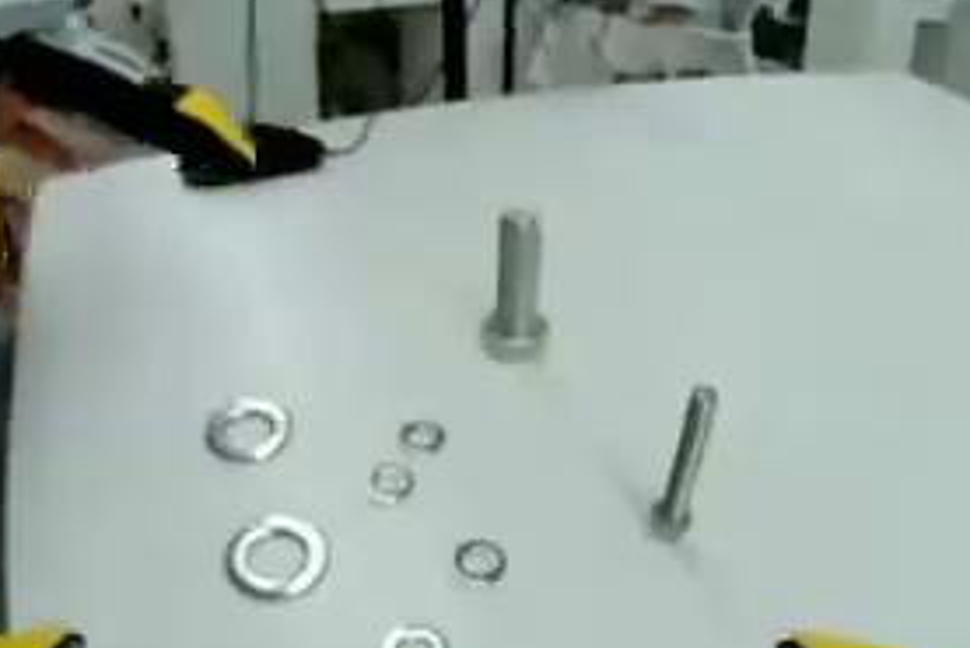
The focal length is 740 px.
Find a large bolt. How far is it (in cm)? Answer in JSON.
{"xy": [516, 285], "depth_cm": 31.8}
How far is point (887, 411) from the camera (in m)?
0.292
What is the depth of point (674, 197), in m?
0.494
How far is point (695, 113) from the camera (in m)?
0.673
